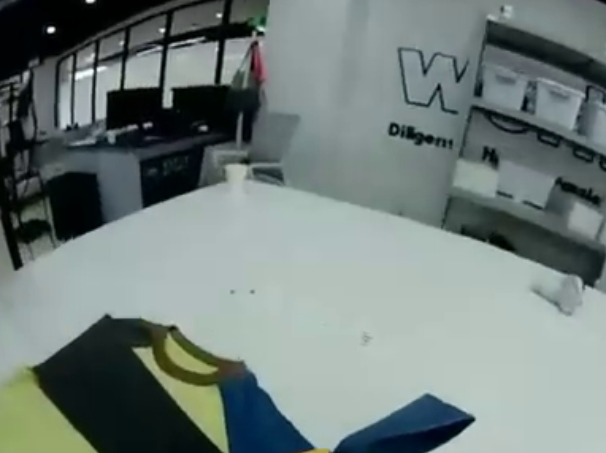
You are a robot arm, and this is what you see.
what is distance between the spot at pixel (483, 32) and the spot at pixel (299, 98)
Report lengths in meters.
1.46 meters
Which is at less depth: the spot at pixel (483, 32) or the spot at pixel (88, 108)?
The spot at pixel (483, 32)
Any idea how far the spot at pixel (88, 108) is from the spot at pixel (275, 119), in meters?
4.26 meters
